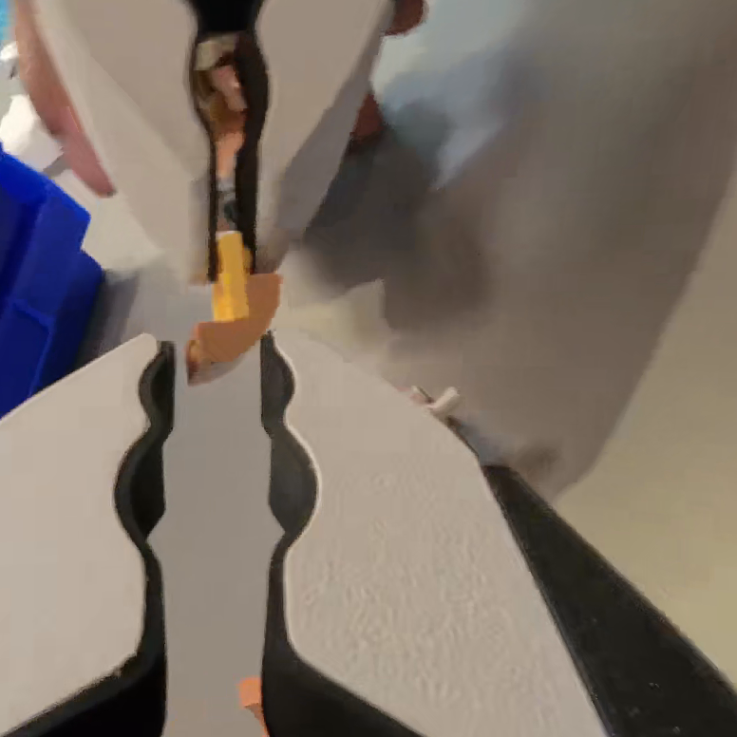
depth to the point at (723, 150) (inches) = 9
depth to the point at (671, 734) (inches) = 3
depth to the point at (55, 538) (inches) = 3
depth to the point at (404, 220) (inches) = 11
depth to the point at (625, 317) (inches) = 8
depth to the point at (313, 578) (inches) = 3
